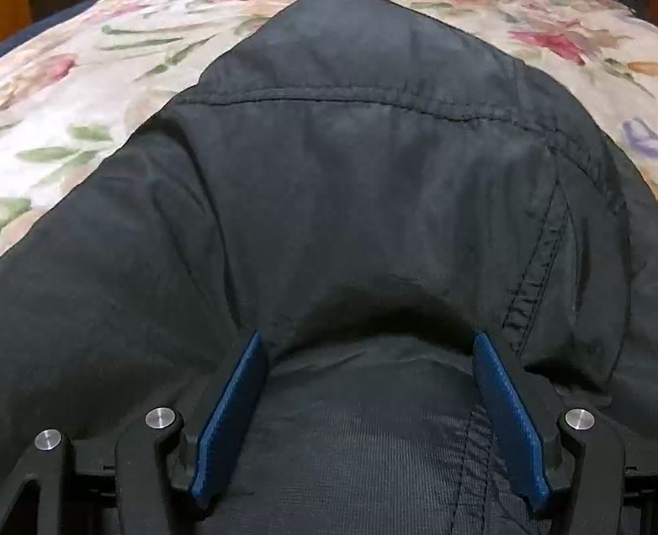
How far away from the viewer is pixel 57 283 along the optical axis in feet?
0.341

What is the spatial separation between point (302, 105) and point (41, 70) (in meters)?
0.483

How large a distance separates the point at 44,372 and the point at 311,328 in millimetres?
78

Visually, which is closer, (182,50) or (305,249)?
(305,249)

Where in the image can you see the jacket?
(379, 166)

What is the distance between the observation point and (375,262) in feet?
0.369

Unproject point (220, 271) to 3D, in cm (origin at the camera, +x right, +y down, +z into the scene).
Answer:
(-3.4, 0.1, 12.4)

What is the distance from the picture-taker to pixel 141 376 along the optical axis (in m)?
0.102

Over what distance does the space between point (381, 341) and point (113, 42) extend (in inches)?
21.61

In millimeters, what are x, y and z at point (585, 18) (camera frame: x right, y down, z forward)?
(544, -533, 629)

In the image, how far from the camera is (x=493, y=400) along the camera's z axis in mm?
85

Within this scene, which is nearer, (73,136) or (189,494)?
(189,494)

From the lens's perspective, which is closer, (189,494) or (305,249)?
(189,494)

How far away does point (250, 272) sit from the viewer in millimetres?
122

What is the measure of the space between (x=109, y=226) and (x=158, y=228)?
0.019m

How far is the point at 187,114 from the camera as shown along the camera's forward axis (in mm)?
153

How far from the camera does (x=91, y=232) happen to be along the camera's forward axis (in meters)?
0.120

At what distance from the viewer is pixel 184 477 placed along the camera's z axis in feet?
0.205
